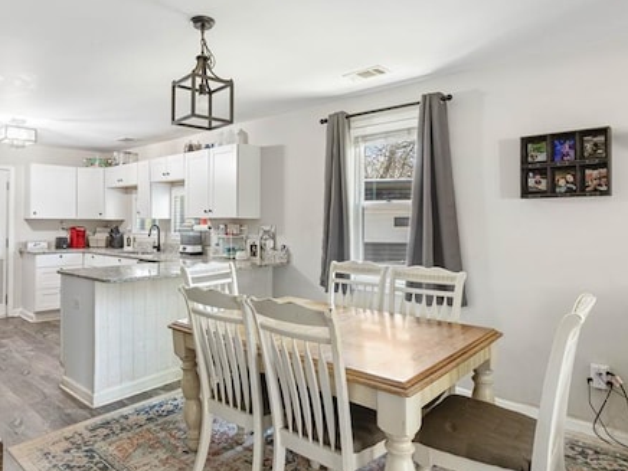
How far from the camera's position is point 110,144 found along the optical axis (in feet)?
19.1

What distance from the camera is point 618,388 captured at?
277 cm

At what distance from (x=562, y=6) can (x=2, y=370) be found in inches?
185

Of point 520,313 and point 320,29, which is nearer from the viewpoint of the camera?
point 320,29

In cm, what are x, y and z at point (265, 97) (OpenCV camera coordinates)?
(-43, -122, 377)

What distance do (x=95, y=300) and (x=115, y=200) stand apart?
3568mm

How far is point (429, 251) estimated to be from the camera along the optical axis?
3.27 meters

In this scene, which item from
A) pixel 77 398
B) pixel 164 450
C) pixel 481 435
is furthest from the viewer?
pixel 77 398

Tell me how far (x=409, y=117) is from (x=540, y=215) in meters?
1.22

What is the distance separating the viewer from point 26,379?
336 centimetres

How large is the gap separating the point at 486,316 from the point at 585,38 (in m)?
1.86

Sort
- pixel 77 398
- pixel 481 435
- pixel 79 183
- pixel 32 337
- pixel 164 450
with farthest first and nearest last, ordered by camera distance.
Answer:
pixel 79 183, pixel 32 337, pixel 77 398, pixel 164 450, pixel 481 435

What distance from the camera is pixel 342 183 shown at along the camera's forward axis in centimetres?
381

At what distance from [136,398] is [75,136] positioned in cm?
352

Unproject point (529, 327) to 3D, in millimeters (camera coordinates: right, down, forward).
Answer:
(1416, 607, 3078)

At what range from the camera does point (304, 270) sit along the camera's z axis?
4.26m

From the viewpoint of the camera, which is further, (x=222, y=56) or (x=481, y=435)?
(x=222, y=56)

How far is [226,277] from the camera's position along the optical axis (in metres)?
2.85

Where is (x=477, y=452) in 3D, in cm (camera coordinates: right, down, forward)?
(59, 80, 171)

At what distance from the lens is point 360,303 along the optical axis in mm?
2966

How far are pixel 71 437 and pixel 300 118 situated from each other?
3.19m

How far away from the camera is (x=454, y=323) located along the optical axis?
2473 millimetres
